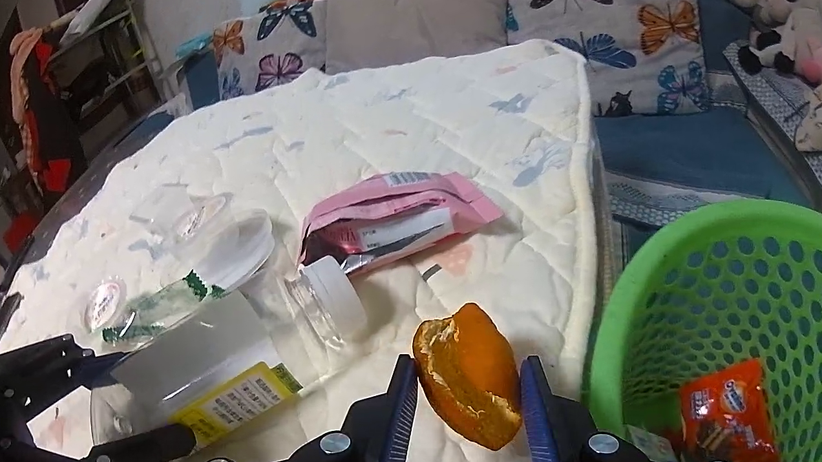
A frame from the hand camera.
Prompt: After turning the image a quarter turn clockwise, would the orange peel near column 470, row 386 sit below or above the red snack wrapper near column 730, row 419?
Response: above

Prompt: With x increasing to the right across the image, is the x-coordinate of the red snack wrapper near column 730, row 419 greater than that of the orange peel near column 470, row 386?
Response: yes

